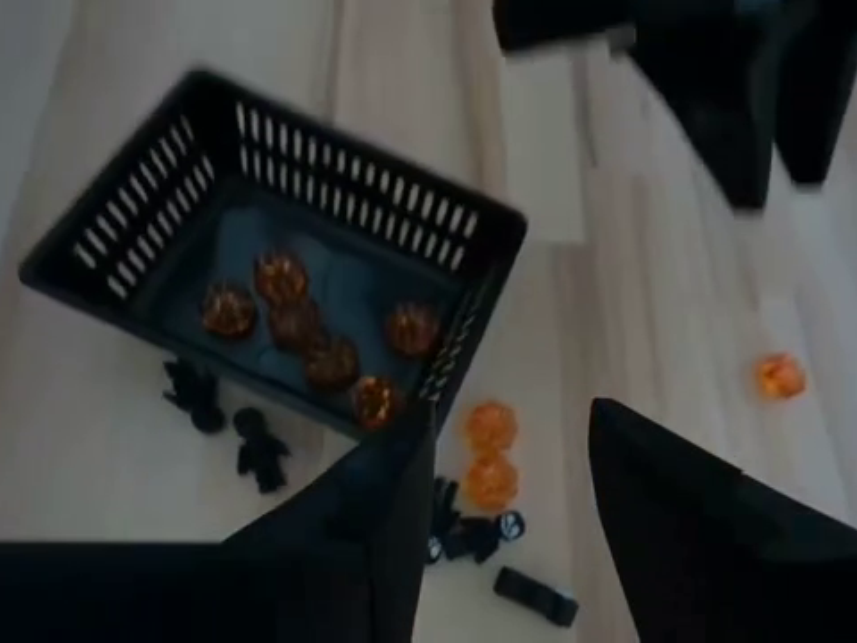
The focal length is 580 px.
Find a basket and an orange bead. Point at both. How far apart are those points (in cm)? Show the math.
Basket: pixel (236, 181), depth ≈ 27.5 cm
Orange bead: pixel (779, 368), depth ≈ 29.0 cm
Gap in the image plane ≈ 28.2 cm
Depth gap = 29.0 - 27.5 = 1.5 cm
Total distance = √(gap in the image plane² + depth gap²) = √(28.2² + 1.5²) = 28.2 cm
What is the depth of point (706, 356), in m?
0.293
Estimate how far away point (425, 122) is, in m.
0.317
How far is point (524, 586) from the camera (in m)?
0.227
